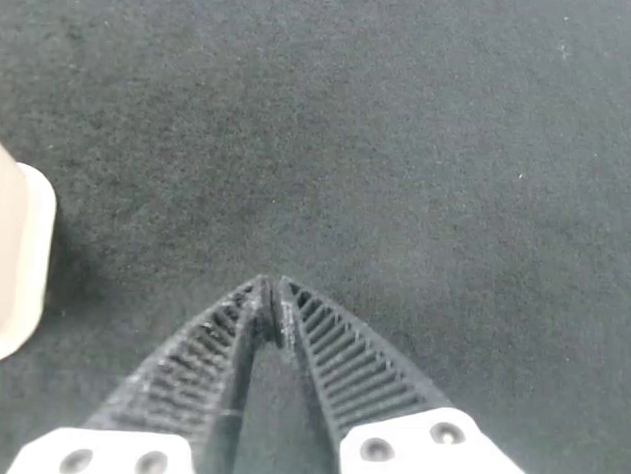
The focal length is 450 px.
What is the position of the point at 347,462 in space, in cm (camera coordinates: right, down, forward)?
(0.5, 3.6, 7.4)

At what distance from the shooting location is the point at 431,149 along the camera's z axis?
0.667 feet

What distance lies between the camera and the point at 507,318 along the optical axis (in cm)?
18.4

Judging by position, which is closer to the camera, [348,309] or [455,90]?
[348,309]

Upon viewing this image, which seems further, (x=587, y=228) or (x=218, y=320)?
(x=587, y=228)

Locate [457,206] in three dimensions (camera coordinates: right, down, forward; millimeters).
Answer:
(61, -13, 196)

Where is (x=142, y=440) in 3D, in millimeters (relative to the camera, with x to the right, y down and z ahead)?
(-29, 34, 76)

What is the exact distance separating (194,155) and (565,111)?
180 mm

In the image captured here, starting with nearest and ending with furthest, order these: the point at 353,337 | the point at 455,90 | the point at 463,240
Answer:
the point at 353,337, the point at 463,240, the point at 455,90

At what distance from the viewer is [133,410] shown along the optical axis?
85 millimetres

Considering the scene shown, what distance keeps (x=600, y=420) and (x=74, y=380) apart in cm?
19.3

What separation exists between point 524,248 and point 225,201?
0.13m

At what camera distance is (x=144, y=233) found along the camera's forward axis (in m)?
0.17

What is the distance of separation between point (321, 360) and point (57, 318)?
0.336ft

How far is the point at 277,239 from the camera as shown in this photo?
176 millimetres

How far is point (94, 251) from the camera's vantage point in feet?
0.53

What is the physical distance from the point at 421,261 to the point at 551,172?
0.08 m

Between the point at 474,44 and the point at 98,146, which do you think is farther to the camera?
the point at 474,44

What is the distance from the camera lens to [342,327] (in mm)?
108

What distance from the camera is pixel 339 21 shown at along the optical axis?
217mm

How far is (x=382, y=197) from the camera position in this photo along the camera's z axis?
0.625ft

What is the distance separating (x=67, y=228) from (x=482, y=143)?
0.18m

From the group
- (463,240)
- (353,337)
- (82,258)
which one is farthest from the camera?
(463,240)
